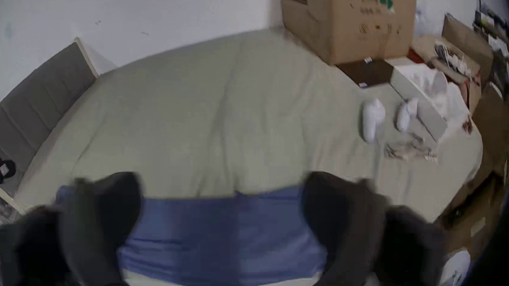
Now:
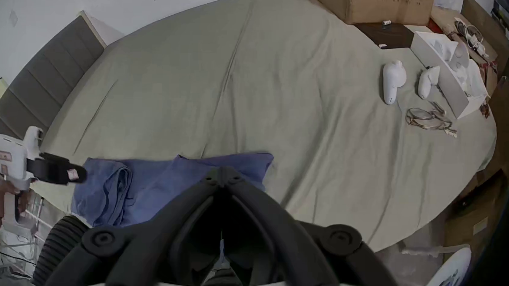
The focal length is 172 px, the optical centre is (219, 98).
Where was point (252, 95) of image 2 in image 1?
[241, 139]
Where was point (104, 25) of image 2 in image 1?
[97, 54]
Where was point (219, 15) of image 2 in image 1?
[210, 56]
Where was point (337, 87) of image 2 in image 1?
[319, 128]
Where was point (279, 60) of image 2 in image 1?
[266, 105]
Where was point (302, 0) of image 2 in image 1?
[288, 42]
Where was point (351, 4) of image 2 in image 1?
[333, 46]
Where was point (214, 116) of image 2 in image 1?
[206, 158]
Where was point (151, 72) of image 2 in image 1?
[144, 110]
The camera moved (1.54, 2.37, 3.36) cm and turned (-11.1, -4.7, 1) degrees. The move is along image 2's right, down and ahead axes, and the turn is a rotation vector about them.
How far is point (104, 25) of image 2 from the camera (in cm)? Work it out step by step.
Same point in image 1: (97, 54)
Lens distortion: too large to triangulate
Depth ≈ 108.4 cm
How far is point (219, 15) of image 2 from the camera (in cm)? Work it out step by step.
Same point in image 1: (210, 56)
Lens distortion: too large to triangulate
Depth ≈ 74.7 cm
